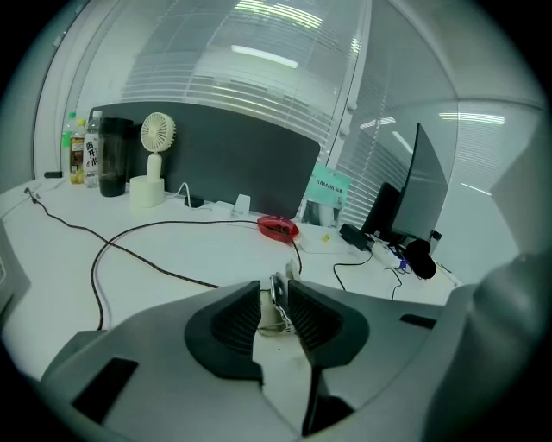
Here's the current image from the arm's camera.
nearer item, point 177,237 vs point 327,222: Point 177,237.
camera range to point 376,288: 8 inches.
point 157,224 distance to camera: 8 inches.
